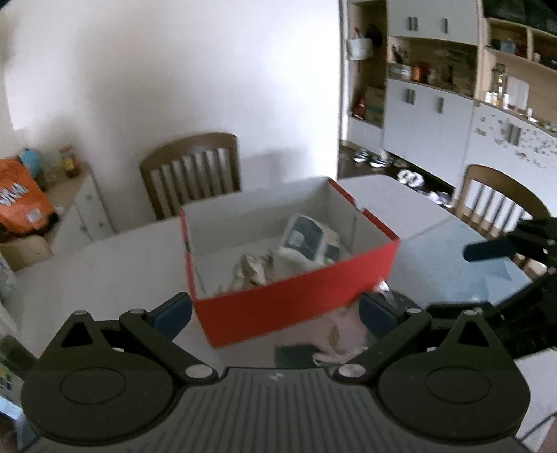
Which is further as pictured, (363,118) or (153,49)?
(363,118)

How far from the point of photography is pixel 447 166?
1871 mm

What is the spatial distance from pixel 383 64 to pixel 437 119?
1001 millimetres

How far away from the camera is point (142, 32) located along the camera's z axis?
0.71 meters

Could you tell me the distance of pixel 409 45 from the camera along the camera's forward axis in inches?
74.87

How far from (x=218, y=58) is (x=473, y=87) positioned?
1.91 meters

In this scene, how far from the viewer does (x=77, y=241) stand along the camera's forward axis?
668mm

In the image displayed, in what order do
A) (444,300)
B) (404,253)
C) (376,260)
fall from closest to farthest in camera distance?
(376,260) < (444,300) < (404,253)

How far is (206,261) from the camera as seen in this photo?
0.46 m

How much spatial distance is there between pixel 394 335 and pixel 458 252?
19.90 inches

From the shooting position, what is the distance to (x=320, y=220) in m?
0.53

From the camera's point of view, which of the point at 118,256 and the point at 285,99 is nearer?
the point at 118,256

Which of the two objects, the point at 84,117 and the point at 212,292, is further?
the point at 84,117

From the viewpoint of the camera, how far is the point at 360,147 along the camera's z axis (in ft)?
9.45

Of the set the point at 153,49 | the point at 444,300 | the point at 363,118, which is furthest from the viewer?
the point at 363,118

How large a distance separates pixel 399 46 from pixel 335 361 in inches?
111.63

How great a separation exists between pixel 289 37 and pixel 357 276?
1.15 m

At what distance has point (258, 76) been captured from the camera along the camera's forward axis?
1.03 metres

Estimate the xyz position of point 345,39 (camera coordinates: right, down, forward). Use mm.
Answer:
(810, -2190, 2311)

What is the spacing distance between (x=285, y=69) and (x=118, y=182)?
93.4 centimetres

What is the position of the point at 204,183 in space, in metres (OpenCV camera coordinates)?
(-0.328, -0.222, 1.171)

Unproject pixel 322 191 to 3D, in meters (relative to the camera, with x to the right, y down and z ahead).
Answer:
(0.090, -0.077, 0.487)

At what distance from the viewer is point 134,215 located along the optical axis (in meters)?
1.14
